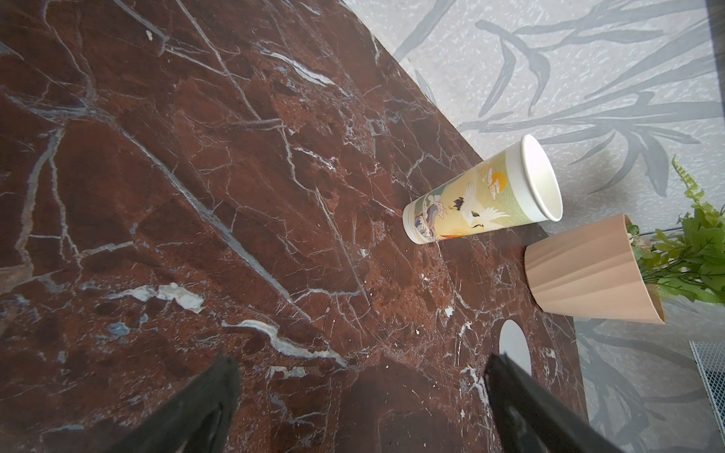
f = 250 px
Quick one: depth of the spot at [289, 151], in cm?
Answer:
About 28.1 cm.
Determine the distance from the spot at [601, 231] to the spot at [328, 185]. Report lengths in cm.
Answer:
About 54.3 cm.
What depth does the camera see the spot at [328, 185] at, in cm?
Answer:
About 30.4 cm.
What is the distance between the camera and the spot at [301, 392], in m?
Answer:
About 0.227 m.
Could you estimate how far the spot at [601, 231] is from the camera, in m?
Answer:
About 0.493 m.
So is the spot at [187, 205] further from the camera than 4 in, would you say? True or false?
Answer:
True.
